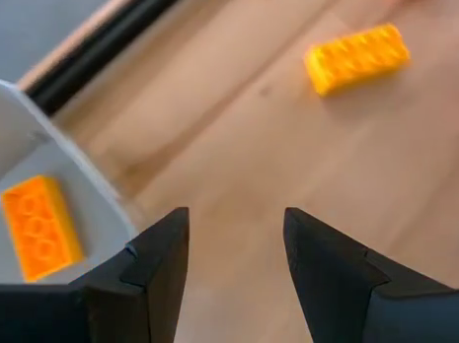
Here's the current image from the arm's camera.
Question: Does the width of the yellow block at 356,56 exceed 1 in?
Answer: yes

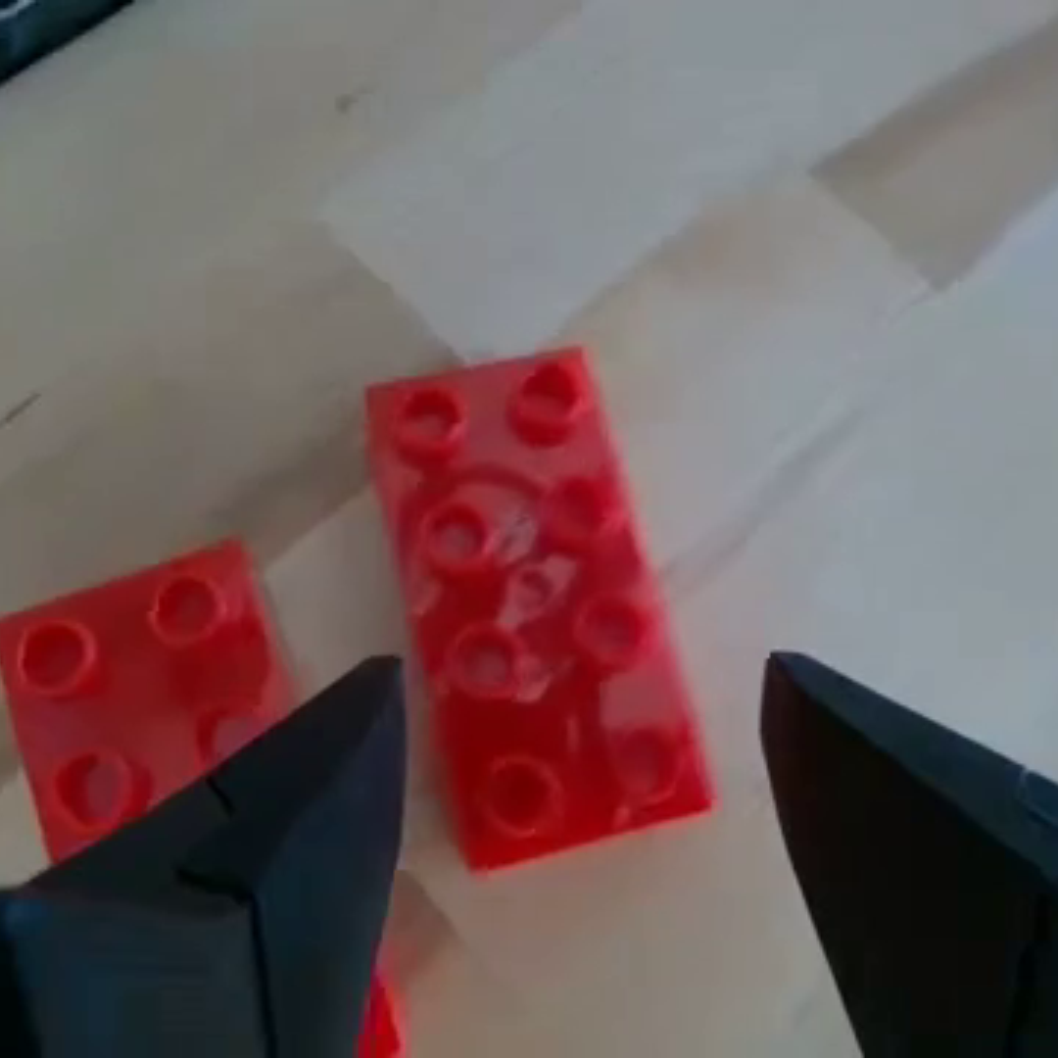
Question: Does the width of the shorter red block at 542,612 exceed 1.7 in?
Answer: no

